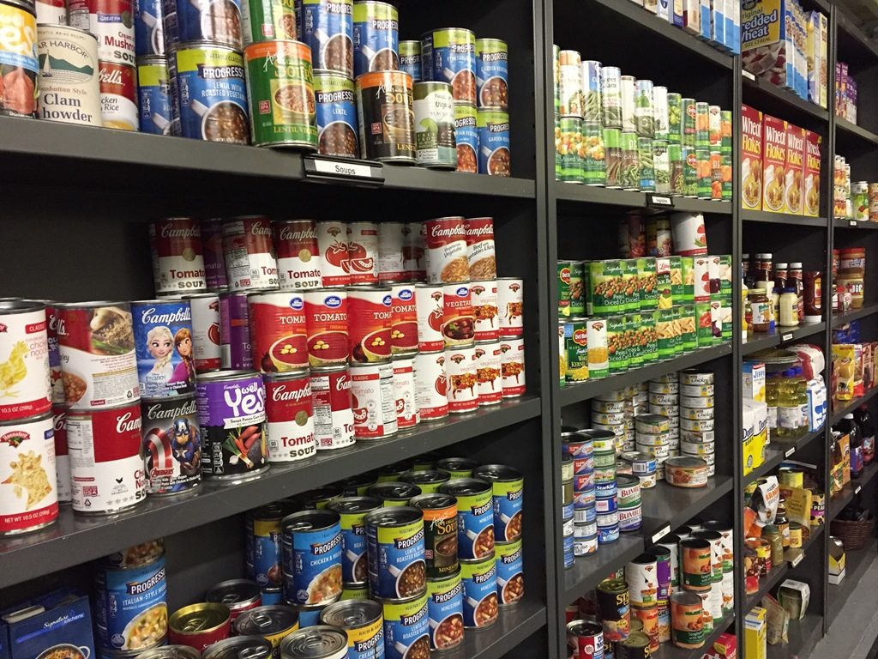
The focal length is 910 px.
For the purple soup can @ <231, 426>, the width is 6.4 cm.
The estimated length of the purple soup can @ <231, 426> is 11.0 cm.
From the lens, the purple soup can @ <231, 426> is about 90.3 cm away.
